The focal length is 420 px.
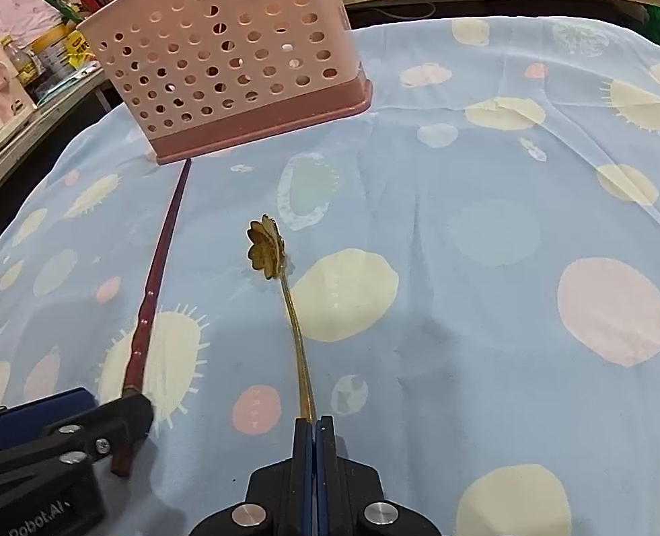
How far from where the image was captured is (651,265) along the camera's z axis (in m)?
0.132

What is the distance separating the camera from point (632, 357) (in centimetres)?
11.2

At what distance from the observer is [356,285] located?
170 millimetres

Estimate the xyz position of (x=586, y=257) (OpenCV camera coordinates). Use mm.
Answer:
(102, -8, 145)

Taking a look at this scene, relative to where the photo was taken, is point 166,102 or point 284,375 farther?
point 166,102

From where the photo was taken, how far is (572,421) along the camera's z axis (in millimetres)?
106

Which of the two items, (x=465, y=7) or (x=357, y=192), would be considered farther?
(x=465, y=7)

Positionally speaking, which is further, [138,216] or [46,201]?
[46,201]

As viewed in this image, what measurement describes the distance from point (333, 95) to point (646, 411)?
0.858 feet

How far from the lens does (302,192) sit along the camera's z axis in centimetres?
22.9

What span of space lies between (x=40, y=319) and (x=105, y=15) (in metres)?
0.222

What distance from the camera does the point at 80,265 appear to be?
260mm

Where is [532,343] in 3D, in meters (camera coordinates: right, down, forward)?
(0.069, 0.024, 0.128)

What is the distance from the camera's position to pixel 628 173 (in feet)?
0.558

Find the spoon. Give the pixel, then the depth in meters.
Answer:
[292,309], 0.171 meters

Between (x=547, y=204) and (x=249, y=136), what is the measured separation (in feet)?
0.705

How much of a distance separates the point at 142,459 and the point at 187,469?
0.074 ft

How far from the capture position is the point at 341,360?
0.483 ft
